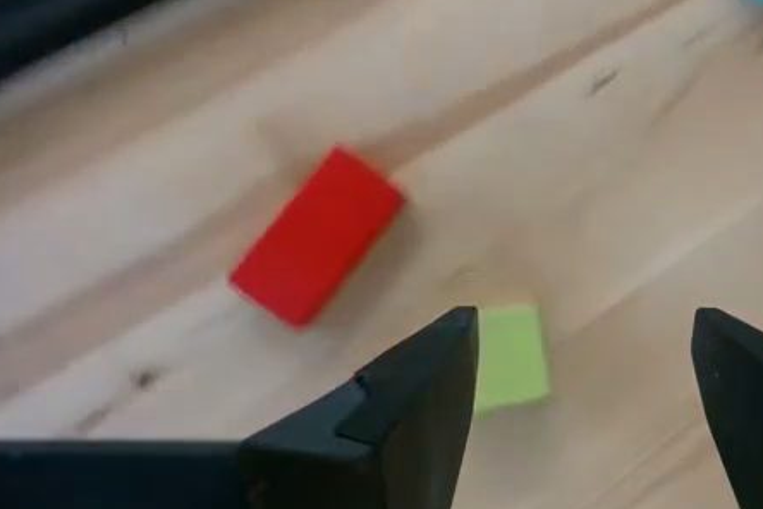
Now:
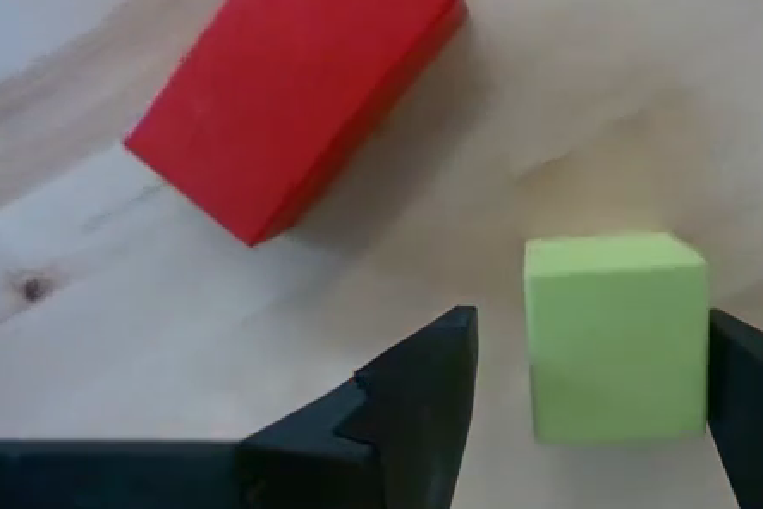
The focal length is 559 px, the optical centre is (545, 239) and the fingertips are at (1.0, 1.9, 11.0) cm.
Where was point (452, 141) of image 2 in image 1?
[403, 268]
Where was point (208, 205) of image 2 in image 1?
[275, 308]
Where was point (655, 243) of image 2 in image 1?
[521, 305]
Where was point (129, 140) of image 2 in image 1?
[233, 275]
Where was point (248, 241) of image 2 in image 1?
[295, 325]
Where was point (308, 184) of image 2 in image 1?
[326, 293]
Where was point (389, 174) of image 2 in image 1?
[367, 290]
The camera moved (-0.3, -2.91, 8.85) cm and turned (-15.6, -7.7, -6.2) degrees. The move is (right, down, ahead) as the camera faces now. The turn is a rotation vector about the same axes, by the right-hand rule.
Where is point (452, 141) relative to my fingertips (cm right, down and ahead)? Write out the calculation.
In image 1: (403, 268)
Lens distortion: small
Without the rotation = (403, 268) rotated by (15.6, 7.7, 6.2) degrees = (484, 103)
Disparity in y = 103 - 141 = -38 px
Pixels from centre = 103 - 239 = -136 px
Depth = (focal length * move down - pixels from centre * move ahead) / disparity = (559 * (-2.91) - (-136) * 8.85) / (-38) = (-1626.69 - (-1203.6)) / (-38) = -423.09 / (-38) = 11.1 cm
Right of the camera = (x - centre x) * depth / focal length = (452 - 545) * 11.1 / 559 = -1.8 cm
Down from the camera = (y - centre y) * depth / focal length = (141 - 239) * 11.1 / 559 = -1.9 cm
Offset = (right, down, depth) - fingertips = (-1.8, -1.9, 11.1) - (1.0, 1.9, 11.0) = (-2.8, -3.8, 0.1) cm
Is that point where the fingertips would close? no
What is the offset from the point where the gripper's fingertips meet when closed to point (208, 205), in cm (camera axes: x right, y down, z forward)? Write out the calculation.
In image 1: (275, 308)
Lens distortion: small
Without the rotation = (275, 308) rotated by (15.6, 7.7, 6.2) degrees = (363, 131)
Disparity in x = 363 - 208 = 155 px
Pixels from centre = 363 - 545 = -182 px
Depth = (focal length * move right - pixels from centre * move ahead) / disparity = (559 * (-0.3) - (-182) * 8.85) / 155 = (-167.7 - (-1610.7)) / 155 = 1443 / 155 = 9.3 cm
Right of the camera = (x - centre x) * depth / focal length = (208 - 545) * 9.3 / 559 = -5.6 cm
Down from the camera = (y - centre y) * depth / focal length = (205 - 239) * 9.3 / 559 = -0.6 cm
Offset = (right, down, depth) - fingertips = (-5.6, -0.6, 9.3) - (1.0, 1.9, 11.0) = (-6.6, -2.5, -1.7) cm
Is that point where the fingertips would close? no
